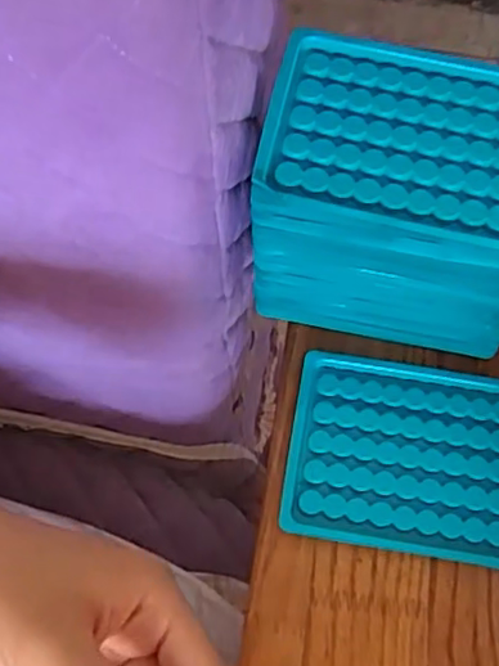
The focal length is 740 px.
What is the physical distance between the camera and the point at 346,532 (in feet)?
1.16

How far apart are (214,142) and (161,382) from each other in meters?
0.17

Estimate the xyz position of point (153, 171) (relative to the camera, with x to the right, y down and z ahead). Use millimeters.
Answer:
(-36, -63, 287)

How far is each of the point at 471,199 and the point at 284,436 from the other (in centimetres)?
15.4

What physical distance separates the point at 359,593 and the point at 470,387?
0.389 feet

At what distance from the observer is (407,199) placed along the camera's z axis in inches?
12.09

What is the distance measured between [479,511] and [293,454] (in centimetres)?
9.5

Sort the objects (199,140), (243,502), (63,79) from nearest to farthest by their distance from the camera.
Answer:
1. (63,79)
2. (199,140)
3. (243,502)

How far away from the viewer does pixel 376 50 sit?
0.34 meters

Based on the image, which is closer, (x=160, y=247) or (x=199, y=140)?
(x=199, y=140)

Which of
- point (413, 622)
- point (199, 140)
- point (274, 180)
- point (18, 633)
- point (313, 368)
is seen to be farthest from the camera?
point (313, 368)

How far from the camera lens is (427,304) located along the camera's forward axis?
0.35 meters

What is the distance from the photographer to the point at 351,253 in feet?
1.09

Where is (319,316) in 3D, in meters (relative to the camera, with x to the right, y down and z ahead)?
(0.038, -0.009, 0.392)

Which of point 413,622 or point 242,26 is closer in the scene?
point 242,26

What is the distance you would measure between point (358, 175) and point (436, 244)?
0.04 meters

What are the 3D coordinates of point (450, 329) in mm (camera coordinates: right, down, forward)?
(104, -2, 372)

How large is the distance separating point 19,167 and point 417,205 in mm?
161

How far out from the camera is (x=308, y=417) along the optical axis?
1.251 ft

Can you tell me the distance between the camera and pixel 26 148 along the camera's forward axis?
285 millimetres

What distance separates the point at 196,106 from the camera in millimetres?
271

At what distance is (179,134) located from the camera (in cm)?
27.6

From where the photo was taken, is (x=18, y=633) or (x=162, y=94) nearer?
(x=18, y=633)
